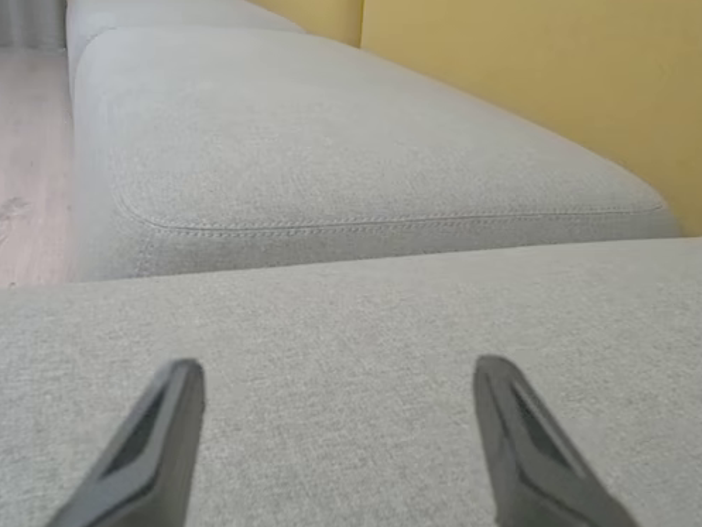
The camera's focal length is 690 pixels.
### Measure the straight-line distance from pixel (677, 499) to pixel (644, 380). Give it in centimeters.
6.6 centimeters

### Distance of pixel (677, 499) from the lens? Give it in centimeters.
20.1 centimeters

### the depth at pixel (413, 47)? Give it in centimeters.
133.4 centimeters

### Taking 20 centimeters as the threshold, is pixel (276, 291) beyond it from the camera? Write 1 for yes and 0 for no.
1

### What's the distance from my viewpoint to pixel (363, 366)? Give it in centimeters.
25.6 centimeters

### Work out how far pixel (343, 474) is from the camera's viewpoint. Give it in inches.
7.8 inches

